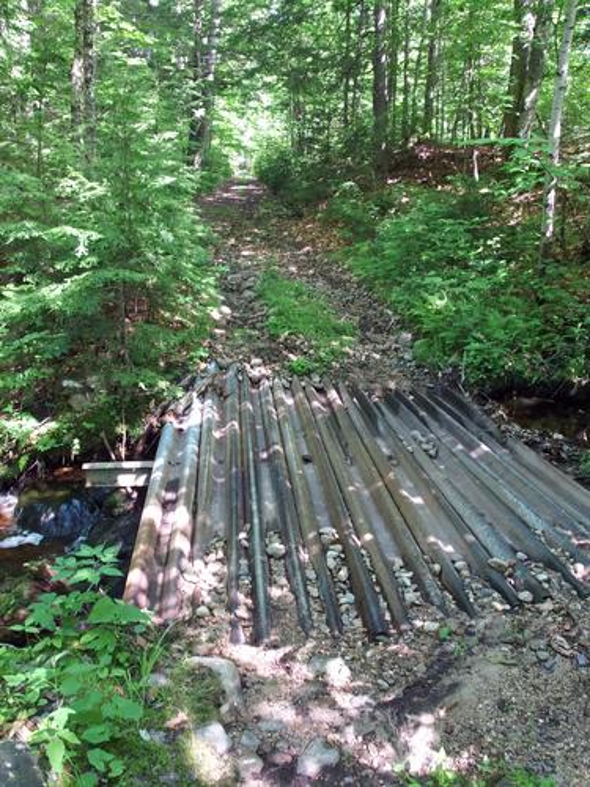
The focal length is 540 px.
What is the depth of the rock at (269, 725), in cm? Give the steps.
Edges: (258, 726), (283, 725)
Real span ≈ 15.3 cm
Span in the image = √((283 − 258)² + (726 − 725)²) = 25 px
Distance = focal length × real span / span in the image = 540 × 15.3 / 25 = 330.5 cm
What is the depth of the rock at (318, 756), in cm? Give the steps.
Edges: (324, 739), (300, 775)
Real span ≈ 25.0 cm
Span in the image = √((324 − 300)² + (775 − 739)²) = 43 px
Distance = focal length × real span / span in the image = 540 × 25.0 / 43 = 314.0 cm
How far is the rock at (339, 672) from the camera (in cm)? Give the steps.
Edges: (337, 657), (337, 688)
Real span ≈ 21.5 cm
Span in the image = 688 − 657 = 31 px
Distance = focal length × real span / span in the image = 540 × 21.5 / 31 = 374.5 cm
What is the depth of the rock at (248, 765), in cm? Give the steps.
Edges: (250, 753), (250, 779)
Real span ≈ 14.8 cm
Span in the image = 779 − 753 = 26 px
Distance = focal length × real span / span in the image = 540 × 14.8 / 26 = 307.4 cm
